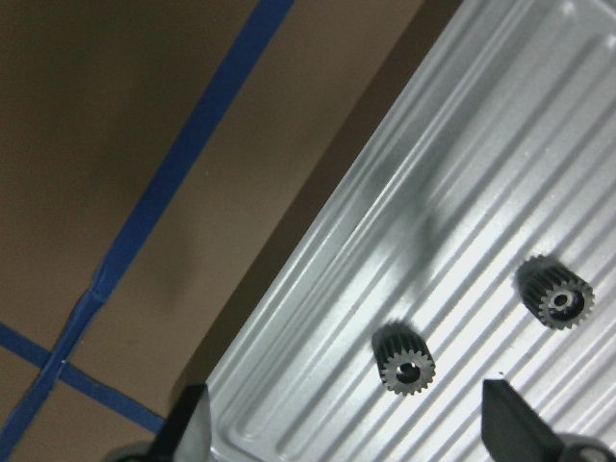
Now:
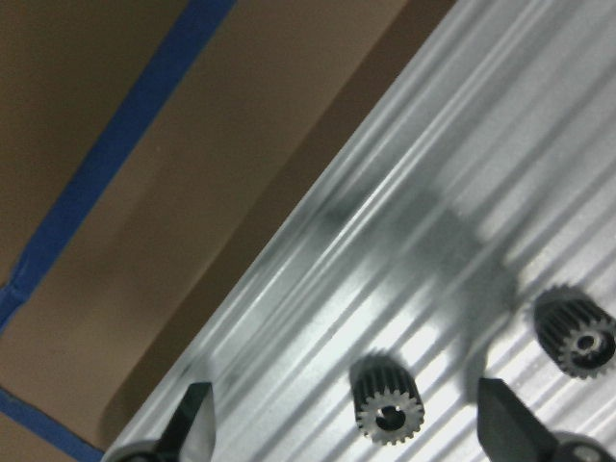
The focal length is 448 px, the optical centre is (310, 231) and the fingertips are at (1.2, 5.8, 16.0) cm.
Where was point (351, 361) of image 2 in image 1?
[372, 330]
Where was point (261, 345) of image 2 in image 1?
[298, 323]
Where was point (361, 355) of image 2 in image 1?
[380, 325]
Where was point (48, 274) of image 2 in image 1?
[123, 280]
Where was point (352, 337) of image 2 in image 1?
[372, 311]
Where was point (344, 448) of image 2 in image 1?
[372, 403]
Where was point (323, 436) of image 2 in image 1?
[354, 395]
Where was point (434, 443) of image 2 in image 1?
[446, 394]
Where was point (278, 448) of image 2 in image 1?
[318, 407]
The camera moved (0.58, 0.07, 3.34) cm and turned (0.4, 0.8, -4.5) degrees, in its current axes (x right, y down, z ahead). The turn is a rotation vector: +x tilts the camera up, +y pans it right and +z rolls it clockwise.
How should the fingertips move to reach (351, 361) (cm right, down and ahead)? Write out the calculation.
Match in image 1: (372, 330)
Lens distortion: small
Without the rotation = (372, 330) rotated by (-0.4, -0.8, 4.5) degrees = (358, 337)
Parallax in y = 337 - 361 = -24 px
Pixels from centre = 337 - 231 = 106 px
Depth = (focal length * move down - pixels from centre * move ahead) / parallax = (448 * 0.07 - 106 * 3.34) / (-24) = (31.36 - 354.04) / (-24) = -322.68 / (-24) = 13.4 cm
Right of the camera = (x - centre x) * depth / focal length = (351 - 310) * 13.4 / 448 = 1.2 cm
Down from the camera = (y - centre y) * depth / focal length = (361 - 231) * 13.4 / 448 = 3.9 cm
Offset = (right, down, depth) - fingertips = (1.2, 3.9, 13.4) - (1.2, 5.8, 16.0) = (0.0, -1.9, -2.6) cm
Would closing now pinch that exact spot? no
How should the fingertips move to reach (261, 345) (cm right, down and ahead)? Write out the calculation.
Match in image 1: (298, 323)
Lens distortion: small
Without the rotation = (298, 323) rotated by (-0.4, -0.8, 4.5) degrees = (284, 325)
Parallax in x = 284 - 261 = 23 px
Pixels from centre = 284 - 310 = -26 px
Depth = (focal length * move right - pixels from centre * move ahead) / parallax = (448 * 0.58 - (-26) * 3.34) / 23 = (259.84 - (-86.84)) / 23 = 346.68 / 23 = 15.1 cm
Right of the camera = (x - centre x) * depth / focal length = (261 - 310) * 15.1 / 448 = -1.7 cm
Down from the camera = (y - centre y) * depth / focal length = (345 - 231) * 15.1 / 448 = 3.8 cm
Offset = (right, down, depth) - fingertips = (-1.7, 3.8, 15.1) - (1.2, 5.8, 16.0) = (-2.9, -2.0, -0.9) cm
Would closing now pinch that exact spot? no
